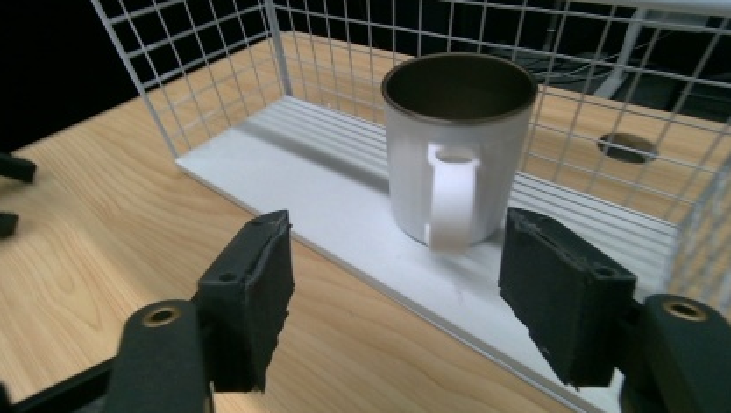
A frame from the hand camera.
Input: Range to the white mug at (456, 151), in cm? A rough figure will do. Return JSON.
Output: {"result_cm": 19}
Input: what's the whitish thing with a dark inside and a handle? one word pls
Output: Mug
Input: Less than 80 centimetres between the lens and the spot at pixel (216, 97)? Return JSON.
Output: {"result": true}
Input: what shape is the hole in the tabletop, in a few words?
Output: Round, like a circle
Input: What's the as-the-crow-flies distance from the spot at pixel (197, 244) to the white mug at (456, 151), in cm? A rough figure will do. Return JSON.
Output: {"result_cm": 22}
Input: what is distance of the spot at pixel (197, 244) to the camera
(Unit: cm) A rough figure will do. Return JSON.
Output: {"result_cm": 30}
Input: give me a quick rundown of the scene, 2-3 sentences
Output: A white mug with a dark interior sits on a white shelf or tray with wire mesh around it, on a light wood tabletop. Two black gripper fingers are open in the foreground, with the mug's handle facing the camera. The background is mostly dark, with some cables visible behind the mesh.
